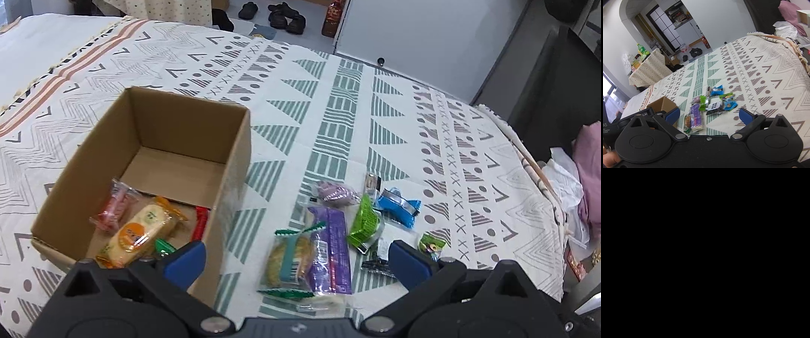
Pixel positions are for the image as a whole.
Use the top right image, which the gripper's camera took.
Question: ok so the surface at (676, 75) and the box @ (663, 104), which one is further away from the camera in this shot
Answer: the surface at (676, 75)

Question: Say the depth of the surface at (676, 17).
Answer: around 236.6 centimetres

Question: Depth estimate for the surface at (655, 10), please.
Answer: around 209.8 centimetres

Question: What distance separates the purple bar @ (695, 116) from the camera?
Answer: around 32.1 centimetres

